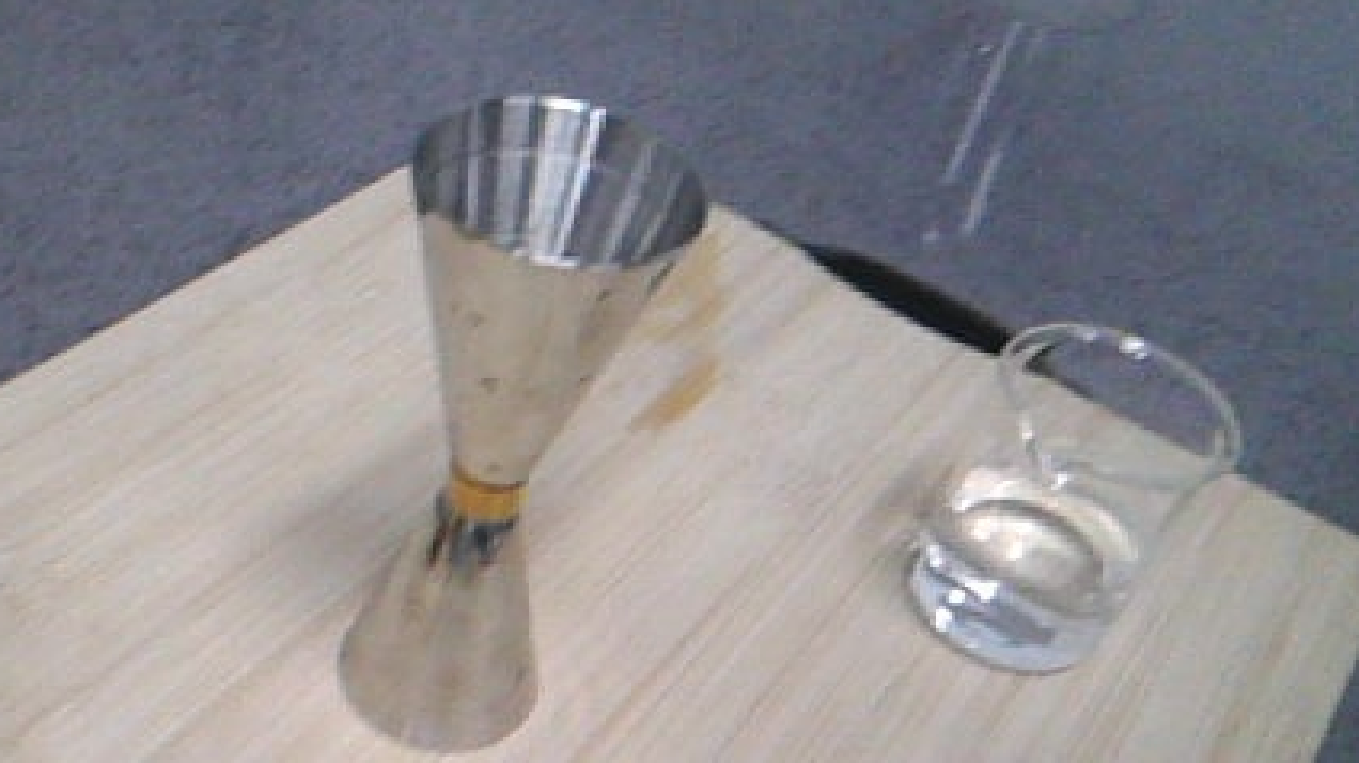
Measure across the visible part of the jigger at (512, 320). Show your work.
Actual size ≈ 12.3 cm
Edges: (370, 722), (589, 103)
Size in pixels = √((589 − 370)² + (722 − 103)²) = 657 px
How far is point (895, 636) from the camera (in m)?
0.35
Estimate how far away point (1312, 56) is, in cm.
67.3
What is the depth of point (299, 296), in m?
0.40
